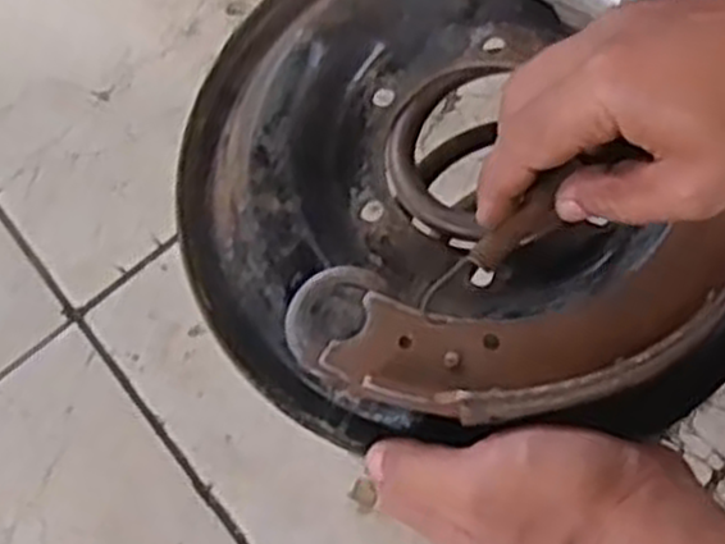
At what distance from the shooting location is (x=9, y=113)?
883 mm

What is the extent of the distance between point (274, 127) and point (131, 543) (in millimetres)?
382

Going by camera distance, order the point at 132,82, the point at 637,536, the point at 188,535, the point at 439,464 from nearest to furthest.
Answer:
1. the point at 637,536
2. the point at 439,464
3. the point at 188,535
4. the point at 132,82

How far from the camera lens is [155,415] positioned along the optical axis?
2.477 feet

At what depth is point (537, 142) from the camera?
0.328m

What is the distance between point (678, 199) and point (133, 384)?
530mm

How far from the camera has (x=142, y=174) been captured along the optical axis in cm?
83.4

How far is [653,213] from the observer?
33.3 cm

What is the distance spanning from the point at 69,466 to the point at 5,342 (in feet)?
0.379

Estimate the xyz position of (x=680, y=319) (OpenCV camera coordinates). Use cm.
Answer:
(12.2, 1.8, 37.7)

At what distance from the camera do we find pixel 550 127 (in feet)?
1.059

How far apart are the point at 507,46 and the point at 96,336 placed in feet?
1.453

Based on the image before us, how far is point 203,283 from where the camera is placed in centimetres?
45.7

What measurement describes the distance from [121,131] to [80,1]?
144 mm

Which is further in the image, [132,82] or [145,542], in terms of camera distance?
[132,82]

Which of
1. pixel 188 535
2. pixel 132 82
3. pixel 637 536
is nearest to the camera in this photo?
pixel 637 536

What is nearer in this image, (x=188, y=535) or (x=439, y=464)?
(x=439, y=464)

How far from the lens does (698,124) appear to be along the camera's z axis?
300 mm

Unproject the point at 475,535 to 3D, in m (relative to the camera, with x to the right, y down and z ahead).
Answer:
(0.040, 0.091, 0.355)

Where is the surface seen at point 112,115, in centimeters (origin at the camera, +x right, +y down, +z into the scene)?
(-20.3, -13.1, 86.1)

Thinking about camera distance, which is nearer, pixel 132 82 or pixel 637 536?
pixel 637 536

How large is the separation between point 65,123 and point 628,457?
2.109ft

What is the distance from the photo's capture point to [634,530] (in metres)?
0.329
